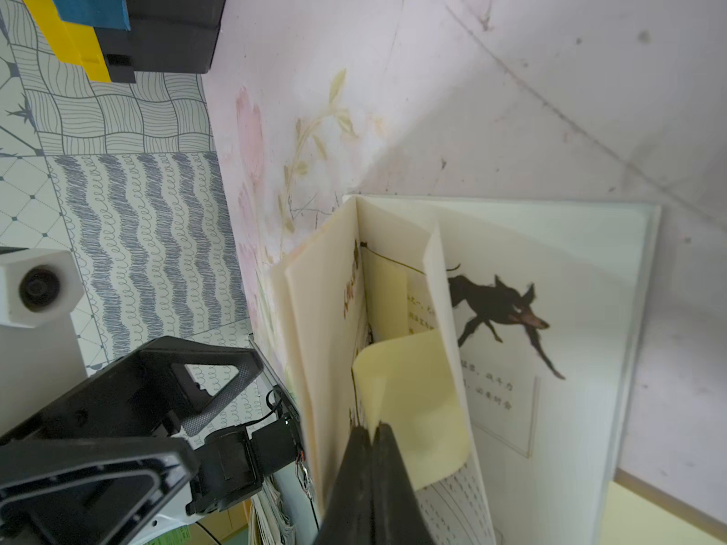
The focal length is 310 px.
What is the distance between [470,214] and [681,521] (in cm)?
11.7

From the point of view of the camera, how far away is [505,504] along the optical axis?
15.6 centimetres

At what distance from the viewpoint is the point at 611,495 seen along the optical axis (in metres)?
0.111

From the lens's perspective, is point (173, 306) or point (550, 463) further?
point (173, 306)

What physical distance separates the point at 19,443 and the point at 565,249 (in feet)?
0.737

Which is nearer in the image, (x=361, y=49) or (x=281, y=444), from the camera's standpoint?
(x=361, y=49)

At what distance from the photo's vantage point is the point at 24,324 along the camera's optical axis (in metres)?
0.152

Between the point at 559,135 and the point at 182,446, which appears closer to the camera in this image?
the point at 559,135

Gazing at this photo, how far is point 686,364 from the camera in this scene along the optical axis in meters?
0.086

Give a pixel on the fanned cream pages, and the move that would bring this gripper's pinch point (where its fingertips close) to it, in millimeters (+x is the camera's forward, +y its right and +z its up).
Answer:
(549, 306), offset (20, 69, 37)

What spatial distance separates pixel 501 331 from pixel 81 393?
22.3cm

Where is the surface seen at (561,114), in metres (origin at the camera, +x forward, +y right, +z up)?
(0.098, 0.065, 0.048)

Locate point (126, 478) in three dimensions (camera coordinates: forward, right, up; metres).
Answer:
(0.135, -0.103, -0.083)

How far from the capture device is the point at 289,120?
278mm

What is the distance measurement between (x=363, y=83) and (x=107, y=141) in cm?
58.9

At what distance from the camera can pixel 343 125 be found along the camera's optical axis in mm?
206

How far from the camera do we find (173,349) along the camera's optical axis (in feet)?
0.687

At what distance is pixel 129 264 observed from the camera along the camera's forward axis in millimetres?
588

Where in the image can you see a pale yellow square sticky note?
[413, 395]
